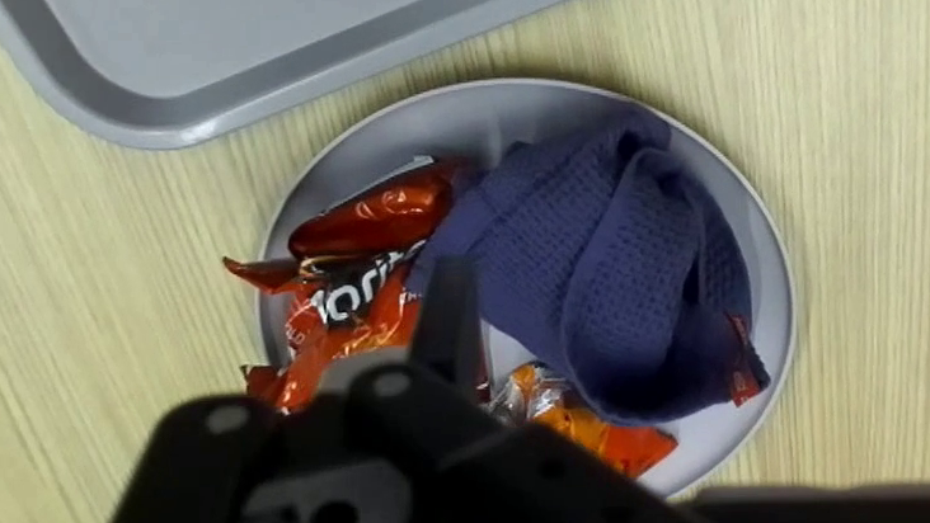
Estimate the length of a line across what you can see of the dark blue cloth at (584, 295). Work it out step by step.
True size ≈ 12.3 cm
Edges: (532, 145), (629, 423)
Size in the image = √((629 - 532)² + (423 - 145)²) = 294 px
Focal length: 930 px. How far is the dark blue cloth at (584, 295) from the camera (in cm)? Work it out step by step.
Depth = focal length × true size / size in the image = 930 × 12.3 / 294 = 38.9 cm
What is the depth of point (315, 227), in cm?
39.0
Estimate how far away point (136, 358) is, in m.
0.492
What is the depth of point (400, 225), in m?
0.404
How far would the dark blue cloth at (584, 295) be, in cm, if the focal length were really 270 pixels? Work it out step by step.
Depth = focal length × true size / size in the image = 270 × 12.3 / 294 = 11.3 cm
